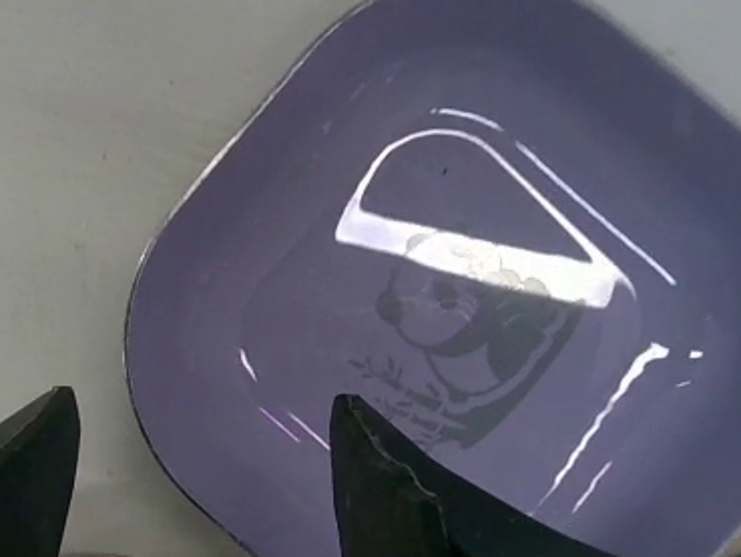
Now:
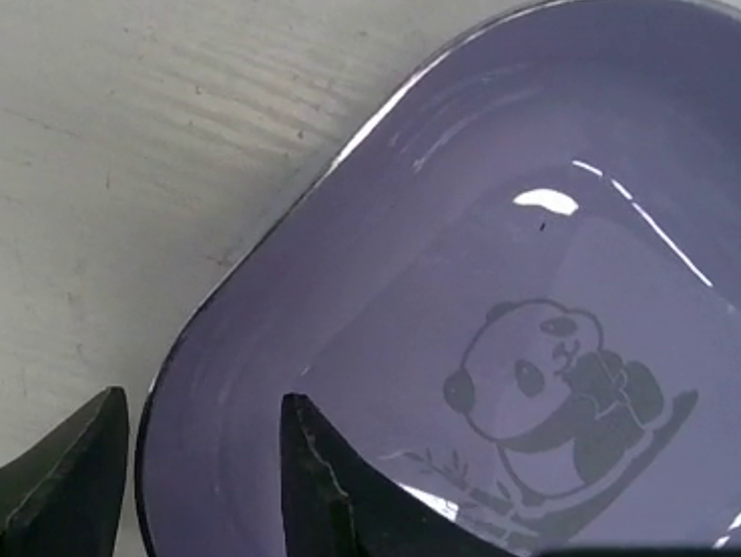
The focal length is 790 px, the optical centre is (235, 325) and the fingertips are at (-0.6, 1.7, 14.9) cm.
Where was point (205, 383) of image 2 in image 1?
[181, 304]
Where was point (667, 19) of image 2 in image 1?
out of view
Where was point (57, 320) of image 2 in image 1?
[66, 265]
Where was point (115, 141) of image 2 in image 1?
[109, 124]
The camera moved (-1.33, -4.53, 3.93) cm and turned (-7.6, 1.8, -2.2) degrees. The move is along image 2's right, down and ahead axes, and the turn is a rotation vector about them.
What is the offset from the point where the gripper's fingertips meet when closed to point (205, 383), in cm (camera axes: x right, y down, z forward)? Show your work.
In image 1: (181, 304)
Lens distortion: small
Without the rotation = (181, 304) rotated by (7.6, -1.8, 2.2) degrees = (158, 195)
Disparity in y = 195 - 383 = -188 px
Pixels from centre = 195 - 325 = -130 px
Depth = (focal length × move down - pixels from centre × move ahead) / disparity = (790 × (-4.53) - (-130) × 3.93) / (-188) = (-3578.7 - (-510.9)) / (-188) = -3067.8 / (-188) = 16.3 cm
Right of the camera = (x - centre x) × depth / focal length = (205 - 235) × 16.3 / 790 = -0.6 cm
Down from the camera = (y - centre y) × depth / focal length = (383 - 325) × 16.3 / 790 = 1.2 cm
From the fingertips = (right, down, depth) - fingertips = (-0.6, 1.2, 16.3) - (-0.6, 1.7, 14.9) = (0.0, -0.5, 1.4) cm
Between the fingers? maybe
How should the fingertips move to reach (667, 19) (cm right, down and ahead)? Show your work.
In image 1: out of view, so can't triangulate
Estimated depth ≈ 13.3 cm
Right of the camera = (x - centre x) × depth / focal length = (667 - 235) × 13.3 / 790 = 7.3 cm
Down from the camera = (y - centre y) × depth / focal length = (19 - 325) × 13.3 / 790 = -5.2 cm
From the fingertips = (right, down, depth) - fingertips = (7.3, -5.2, 13.3) - (-0.6, 1.7, 14.9) = (7.9, -6.9, -1.6) cm
Between the fingers? no
